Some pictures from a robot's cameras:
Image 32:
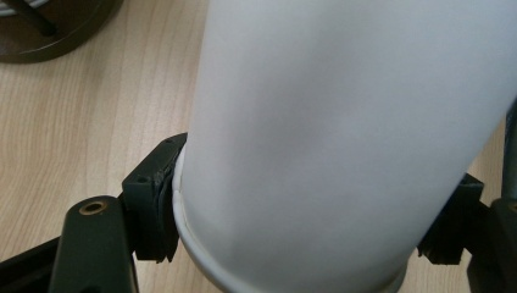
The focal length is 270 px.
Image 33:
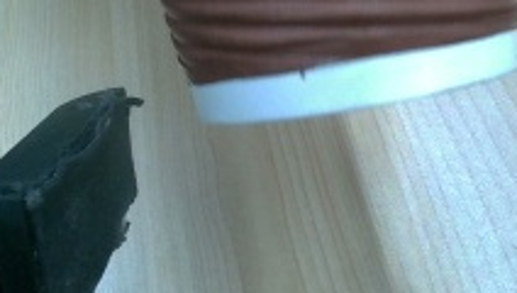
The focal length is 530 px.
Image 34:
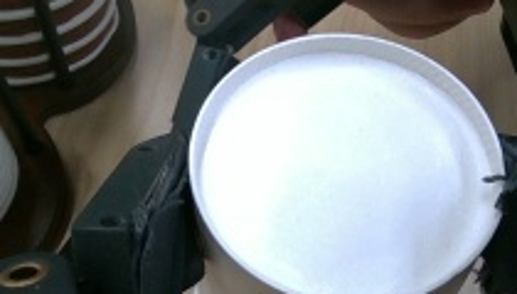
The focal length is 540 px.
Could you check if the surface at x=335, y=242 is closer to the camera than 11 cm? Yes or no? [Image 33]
no
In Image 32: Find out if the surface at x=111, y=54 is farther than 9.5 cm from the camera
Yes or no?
yes
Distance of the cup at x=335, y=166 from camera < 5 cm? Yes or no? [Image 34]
no
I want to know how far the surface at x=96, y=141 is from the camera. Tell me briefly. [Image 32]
Looks like 14.5 cm.
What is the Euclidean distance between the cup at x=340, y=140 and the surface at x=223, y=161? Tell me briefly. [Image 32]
2.6 cm or so.
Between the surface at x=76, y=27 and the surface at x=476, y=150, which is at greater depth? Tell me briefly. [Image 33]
Probably the surface at x=76, y=27.
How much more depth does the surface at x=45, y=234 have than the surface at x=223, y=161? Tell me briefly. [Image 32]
7.6 cm behind.
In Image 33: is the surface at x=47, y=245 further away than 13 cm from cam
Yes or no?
no
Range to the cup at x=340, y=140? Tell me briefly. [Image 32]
Maybe 5.1 cm.
